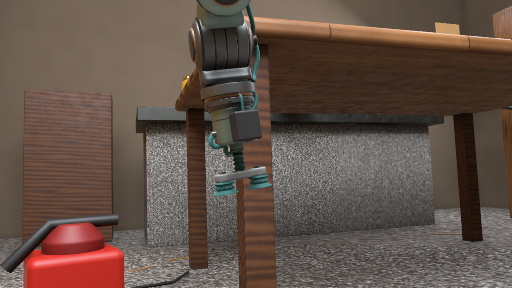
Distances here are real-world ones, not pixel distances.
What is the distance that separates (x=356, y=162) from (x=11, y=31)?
2683 millimetres

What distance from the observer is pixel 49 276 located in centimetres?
68.4

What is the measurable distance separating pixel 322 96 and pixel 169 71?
2.06 meters

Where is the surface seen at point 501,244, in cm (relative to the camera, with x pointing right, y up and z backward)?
(120.2, -49.2, -199.1)

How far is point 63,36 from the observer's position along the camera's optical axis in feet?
10.26

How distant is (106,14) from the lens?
3.24m

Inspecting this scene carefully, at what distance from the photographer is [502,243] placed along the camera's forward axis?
2.02 m

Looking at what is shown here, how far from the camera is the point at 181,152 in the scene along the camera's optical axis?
2368mm

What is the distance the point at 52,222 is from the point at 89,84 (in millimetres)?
2642

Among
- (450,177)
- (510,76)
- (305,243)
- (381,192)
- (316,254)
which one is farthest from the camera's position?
(450,177)

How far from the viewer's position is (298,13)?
12.284 feet

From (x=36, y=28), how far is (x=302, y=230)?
2.47 m

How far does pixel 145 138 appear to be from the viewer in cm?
241.9

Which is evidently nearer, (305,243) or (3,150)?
(305,243)

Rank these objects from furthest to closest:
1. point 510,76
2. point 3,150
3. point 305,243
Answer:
point 3,150 > point 305,243 > point 510,76

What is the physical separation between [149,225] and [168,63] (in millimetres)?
1552

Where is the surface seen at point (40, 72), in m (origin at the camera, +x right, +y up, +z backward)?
(-1.619, 0.537, -3.055)

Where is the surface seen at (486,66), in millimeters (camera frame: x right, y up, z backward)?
(683, 230, -1205)

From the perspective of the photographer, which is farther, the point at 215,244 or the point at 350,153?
the point at 350,153

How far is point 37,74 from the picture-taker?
3048 mm

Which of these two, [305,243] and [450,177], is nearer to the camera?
[305,243]

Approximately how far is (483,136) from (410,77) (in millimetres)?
3296

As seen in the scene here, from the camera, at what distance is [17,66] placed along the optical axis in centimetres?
301.3
